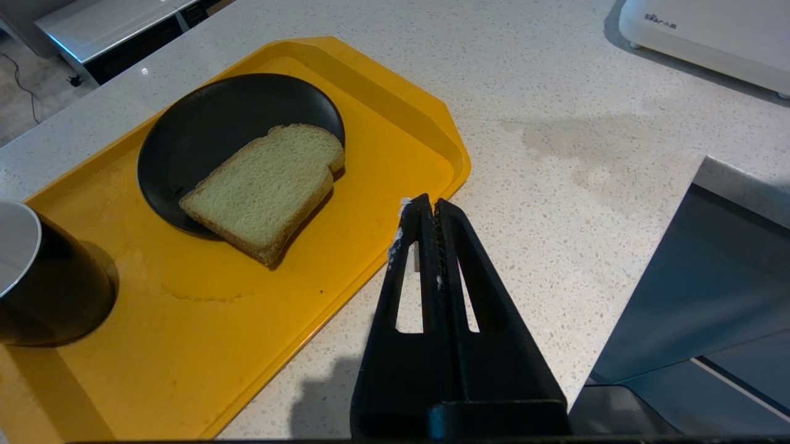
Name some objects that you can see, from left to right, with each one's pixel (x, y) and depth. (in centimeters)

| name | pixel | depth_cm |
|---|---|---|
| black mug | [53, 292] | 27.3 |
| white appliance | [100, 39] | 136.3 |
| yellow tray | [196, 327] | 32.6 |
| black plate | [205, 127] | 41.3 |
| bread slice | [258, 198] | 34.1 |
| white appliance | [748, 41] | 40.7 |

